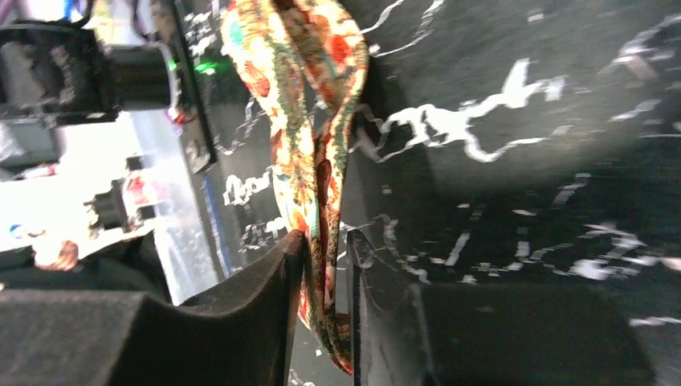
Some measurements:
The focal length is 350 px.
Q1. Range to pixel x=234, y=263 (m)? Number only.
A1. 0.363

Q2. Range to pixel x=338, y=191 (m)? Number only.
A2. 0.134

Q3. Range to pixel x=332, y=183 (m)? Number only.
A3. 0.134

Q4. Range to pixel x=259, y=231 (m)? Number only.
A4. 0.290

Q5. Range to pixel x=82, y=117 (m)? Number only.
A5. 0.292

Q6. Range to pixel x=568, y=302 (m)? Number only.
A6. 0.033

